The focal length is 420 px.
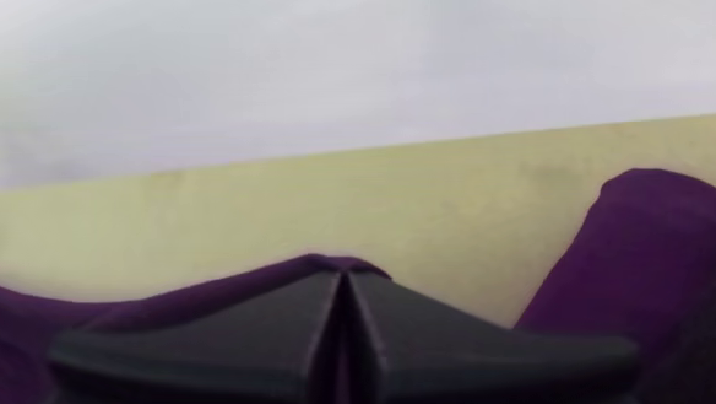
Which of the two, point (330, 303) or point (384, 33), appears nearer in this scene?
point (330, 303)

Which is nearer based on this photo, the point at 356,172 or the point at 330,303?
the point at 330,303

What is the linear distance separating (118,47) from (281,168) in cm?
25.0

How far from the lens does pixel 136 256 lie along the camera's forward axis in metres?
0.300

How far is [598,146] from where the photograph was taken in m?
0.252

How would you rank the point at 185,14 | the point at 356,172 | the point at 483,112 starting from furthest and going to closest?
1. the point at 483,112
2. the point at 185,14
3. the point at 356,172

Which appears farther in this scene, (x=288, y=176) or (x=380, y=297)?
(x=288, y=176)

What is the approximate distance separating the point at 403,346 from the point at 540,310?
0.420 ft

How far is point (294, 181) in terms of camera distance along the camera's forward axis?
0.304 metres

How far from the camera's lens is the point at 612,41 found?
0.321 metres

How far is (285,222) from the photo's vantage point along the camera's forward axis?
0.929ft

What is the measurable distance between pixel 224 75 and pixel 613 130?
0.359m

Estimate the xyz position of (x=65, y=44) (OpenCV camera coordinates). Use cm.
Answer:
(-33.7, -17.4, 37.5)

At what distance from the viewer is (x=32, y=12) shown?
33.6 centimetres

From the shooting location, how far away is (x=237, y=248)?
281 mm

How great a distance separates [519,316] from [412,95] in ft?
0.852

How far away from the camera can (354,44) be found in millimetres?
364

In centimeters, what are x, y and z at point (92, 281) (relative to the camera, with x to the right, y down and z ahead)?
(-21.8, 7.0, 29.5)

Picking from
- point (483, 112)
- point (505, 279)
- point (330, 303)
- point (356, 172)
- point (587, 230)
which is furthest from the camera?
point (483, 112)

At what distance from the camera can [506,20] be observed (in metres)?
0.325

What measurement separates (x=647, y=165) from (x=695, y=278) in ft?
0.463

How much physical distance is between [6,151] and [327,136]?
60.3 cm

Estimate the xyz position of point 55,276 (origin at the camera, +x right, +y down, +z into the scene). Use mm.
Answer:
(-274, 75, 309)
